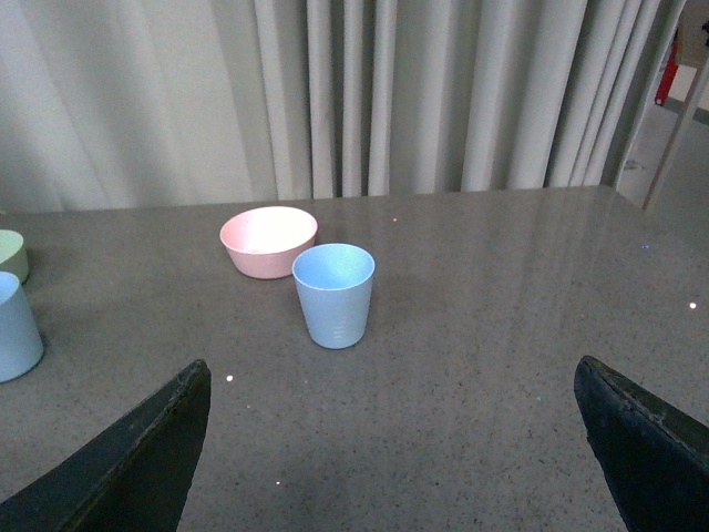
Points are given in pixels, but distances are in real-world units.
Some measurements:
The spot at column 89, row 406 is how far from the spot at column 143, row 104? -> Roughly 44.8 cm.
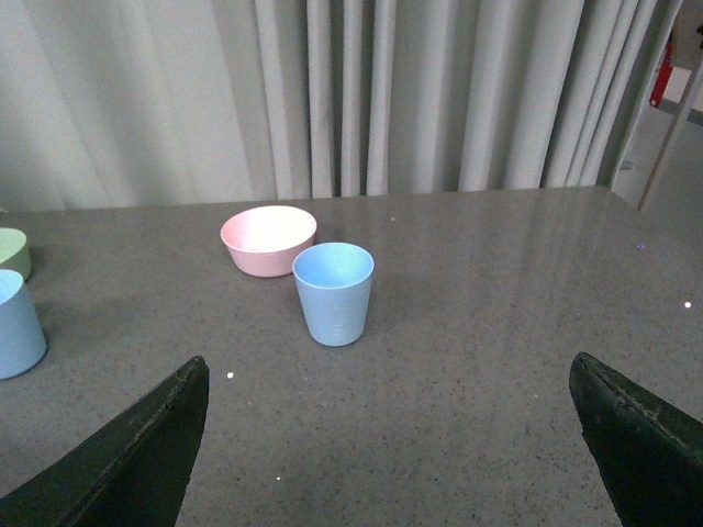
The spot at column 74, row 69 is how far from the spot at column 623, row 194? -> Roughly 89.6 cm.
